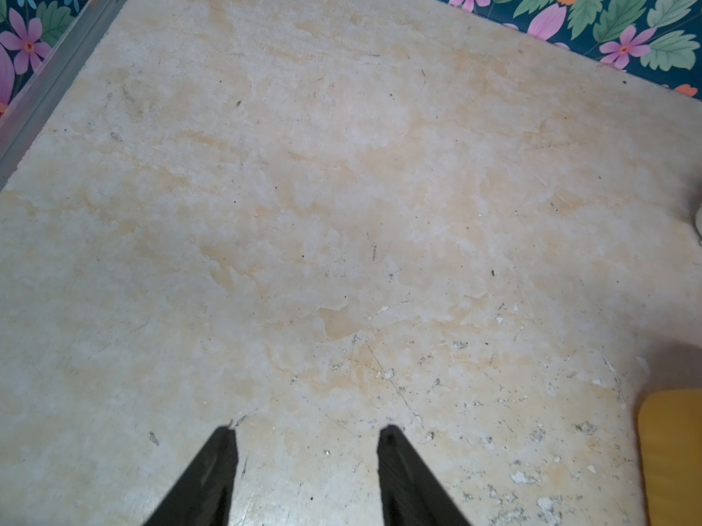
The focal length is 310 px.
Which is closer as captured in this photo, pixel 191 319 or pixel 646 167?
pixel 191 319

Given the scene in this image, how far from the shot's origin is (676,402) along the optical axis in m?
0.308

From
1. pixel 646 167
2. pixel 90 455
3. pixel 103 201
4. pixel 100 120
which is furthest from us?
pixel 646 167

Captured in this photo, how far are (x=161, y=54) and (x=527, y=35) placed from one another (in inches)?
19.83

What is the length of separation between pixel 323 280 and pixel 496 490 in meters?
0.221

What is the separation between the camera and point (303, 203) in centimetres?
30.6

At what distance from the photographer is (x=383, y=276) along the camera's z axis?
0.304m

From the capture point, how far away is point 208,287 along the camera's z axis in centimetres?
25.7

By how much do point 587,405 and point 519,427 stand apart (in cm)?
7.8

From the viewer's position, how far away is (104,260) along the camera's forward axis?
9.45 inches

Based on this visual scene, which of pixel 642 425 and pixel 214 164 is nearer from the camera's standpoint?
pixel 214 164

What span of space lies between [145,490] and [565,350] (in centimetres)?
39.0

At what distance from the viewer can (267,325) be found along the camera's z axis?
0.856 feet

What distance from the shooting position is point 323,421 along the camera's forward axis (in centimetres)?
25.0

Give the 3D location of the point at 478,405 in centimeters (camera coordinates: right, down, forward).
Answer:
(11.2, 12.0, 29.0)

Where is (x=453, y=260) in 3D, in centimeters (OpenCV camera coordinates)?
(10.3, -0.2, 33.1)

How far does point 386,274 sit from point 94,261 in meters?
0.263

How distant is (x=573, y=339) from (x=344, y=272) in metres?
0.243

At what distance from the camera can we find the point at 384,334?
286 millimetres

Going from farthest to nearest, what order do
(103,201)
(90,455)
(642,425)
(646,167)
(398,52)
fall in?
1. (646,167)
2. (398,52)
3. (642,425)
4. (103,201)
5. (90,455)

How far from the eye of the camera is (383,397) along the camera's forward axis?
0.883 feet

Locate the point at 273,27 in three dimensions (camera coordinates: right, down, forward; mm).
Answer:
(-97, -271, 369)

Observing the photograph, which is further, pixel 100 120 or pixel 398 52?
pixel 398 52
